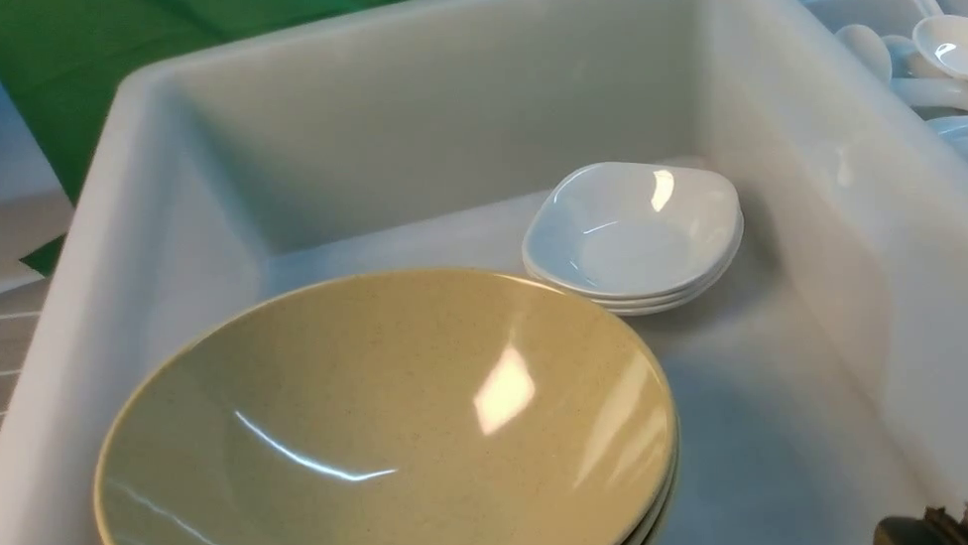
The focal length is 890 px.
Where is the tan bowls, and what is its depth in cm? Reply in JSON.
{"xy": [386, 456], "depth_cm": 43.7}
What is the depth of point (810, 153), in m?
0.496
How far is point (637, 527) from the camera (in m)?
0.325
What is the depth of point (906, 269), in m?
0.415
